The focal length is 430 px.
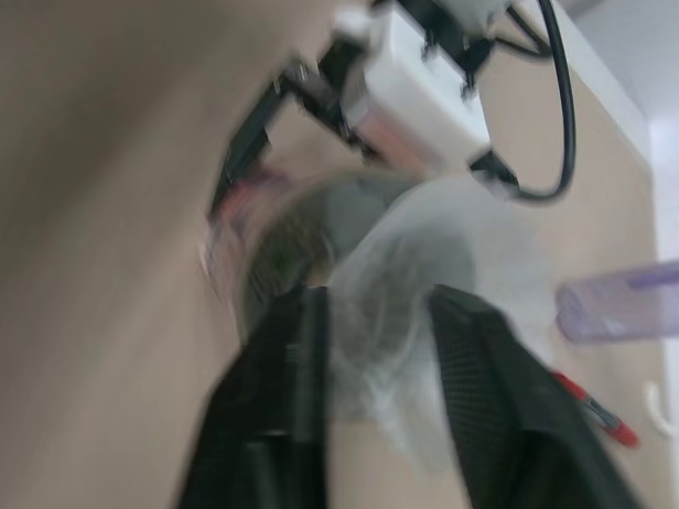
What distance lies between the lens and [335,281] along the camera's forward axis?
0.116m

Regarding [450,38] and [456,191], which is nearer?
[456,191]

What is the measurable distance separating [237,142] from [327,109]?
0.041m

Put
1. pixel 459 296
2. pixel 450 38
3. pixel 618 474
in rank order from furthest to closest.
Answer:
1. pixel 450 38
2. pixel 459 296
3. pixel 618 474

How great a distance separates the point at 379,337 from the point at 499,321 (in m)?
0.043

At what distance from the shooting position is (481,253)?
0.120m

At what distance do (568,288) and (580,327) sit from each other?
0.146 ft

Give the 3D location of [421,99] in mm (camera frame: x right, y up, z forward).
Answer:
(24, 46, 129)

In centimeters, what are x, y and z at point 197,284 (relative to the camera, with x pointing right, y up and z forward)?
(-7.7, -1.6, 23.2)

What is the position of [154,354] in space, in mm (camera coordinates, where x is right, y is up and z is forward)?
(-91, -49, 210)

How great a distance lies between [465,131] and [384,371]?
0.254 feet

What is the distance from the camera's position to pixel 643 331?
38.0 cm

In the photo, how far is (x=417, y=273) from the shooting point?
11.3 cm

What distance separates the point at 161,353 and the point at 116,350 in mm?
21

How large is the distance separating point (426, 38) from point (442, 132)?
1.55 inches

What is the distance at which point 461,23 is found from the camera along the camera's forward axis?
15.8cm

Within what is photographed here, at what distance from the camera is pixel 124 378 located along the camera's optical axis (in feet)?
0.653

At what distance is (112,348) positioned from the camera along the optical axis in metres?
0.200

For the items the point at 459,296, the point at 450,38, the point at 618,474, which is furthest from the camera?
the point at 450,38

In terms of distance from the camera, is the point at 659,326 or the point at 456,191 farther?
the point at 659,326

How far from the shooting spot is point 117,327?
0.666ft

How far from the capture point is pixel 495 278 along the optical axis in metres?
0.124
